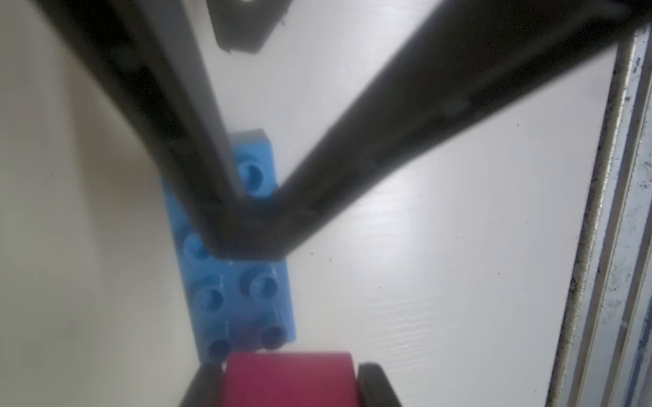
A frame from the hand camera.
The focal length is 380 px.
Query: Is the spot at pixel x=198, y=278 more in the foreground than the spot at pixel x=641, y=211? Answer yes or no.
Result: yes
Query: Would you say the spot at pixel x=186, y=351 sits under 400 millimetres away from the camera? Answer yes or no.
Result: yes
Query: What's the depth to the spot at pixel x=611, y=365, in mm? Roughly is fine.
Result: 297
Query: What is the depth value of the spot at pixel x=331, y=369, in mm? Roughly is fine.
Result: 89
Query: Need depth of the spot at pixel x=625, y=196 from the camera. Answer in mm. Roughly is fine.
Result: 248
